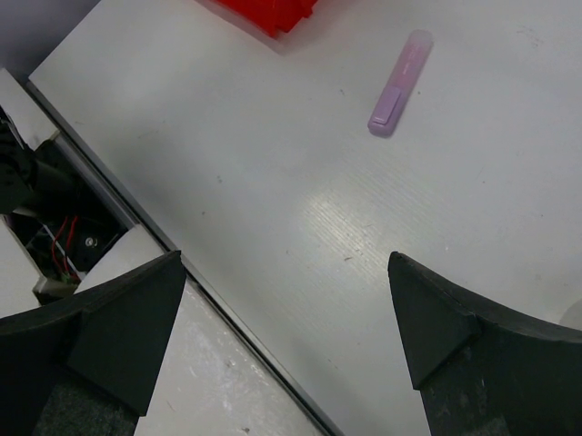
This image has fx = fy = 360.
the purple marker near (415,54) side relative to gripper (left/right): right
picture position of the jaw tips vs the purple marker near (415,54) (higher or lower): lower
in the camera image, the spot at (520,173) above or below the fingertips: above
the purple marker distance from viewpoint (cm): 35
